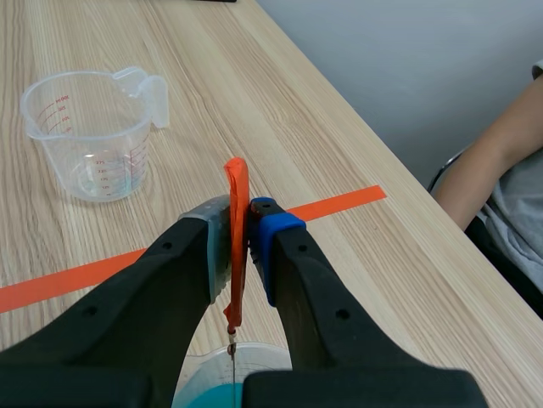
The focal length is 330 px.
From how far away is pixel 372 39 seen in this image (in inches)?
29.41

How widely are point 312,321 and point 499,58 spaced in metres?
0.858

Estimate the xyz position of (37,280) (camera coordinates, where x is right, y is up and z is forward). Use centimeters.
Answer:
(-18.5, -6.1, 25.4)

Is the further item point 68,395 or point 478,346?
point 478,346

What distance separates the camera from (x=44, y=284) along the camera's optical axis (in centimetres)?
25.3

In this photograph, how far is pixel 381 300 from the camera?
312 millimetres

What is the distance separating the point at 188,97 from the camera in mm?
434

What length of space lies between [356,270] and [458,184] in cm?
40.8

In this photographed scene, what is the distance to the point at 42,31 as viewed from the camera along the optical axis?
449 mm

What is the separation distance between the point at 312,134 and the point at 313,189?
9.8cm

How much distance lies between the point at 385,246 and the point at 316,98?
258mm

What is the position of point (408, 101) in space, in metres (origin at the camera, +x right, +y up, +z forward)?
(0.329, 0.251, 0.825)

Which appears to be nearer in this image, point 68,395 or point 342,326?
point 68,395

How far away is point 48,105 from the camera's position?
27.2cm

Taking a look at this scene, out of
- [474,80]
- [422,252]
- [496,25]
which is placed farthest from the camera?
[474,80]

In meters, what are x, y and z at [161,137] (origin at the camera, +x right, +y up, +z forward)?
(-0.132, 0.074, 0.379)

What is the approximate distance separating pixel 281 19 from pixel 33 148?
62.9cm

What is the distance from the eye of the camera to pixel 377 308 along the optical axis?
1.003ft

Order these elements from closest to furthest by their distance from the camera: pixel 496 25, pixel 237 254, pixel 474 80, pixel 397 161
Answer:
1. pixel 237 254
2. pixel 397 161
3. pixel 496 25
4. pixel 474 80

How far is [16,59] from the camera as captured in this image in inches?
15.84

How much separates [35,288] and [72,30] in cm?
39.3

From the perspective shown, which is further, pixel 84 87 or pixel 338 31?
pixel 338 31

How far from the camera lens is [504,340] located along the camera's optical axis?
12.32 inches
